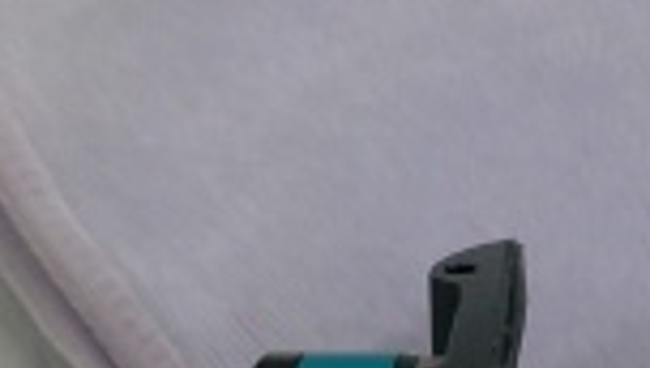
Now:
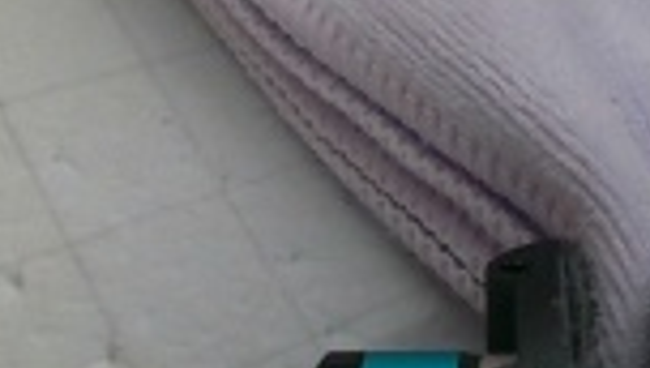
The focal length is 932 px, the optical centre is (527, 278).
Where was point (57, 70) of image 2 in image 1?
out of view
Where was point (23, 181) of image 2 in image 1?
out of view
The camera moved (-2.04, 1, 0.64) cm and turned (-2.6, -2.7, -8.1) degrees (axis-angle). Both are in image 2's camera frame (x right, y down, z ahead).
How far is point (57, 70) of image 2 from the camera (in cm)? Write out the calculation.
Same point in image 1: out of view, so can't triangulate
Depth ≈ 12.4 cm
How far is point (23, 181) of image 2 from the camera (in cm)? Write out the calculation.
Same point in image 1: out of view, so can't triangulate
Depth ≈ 11.3 cm
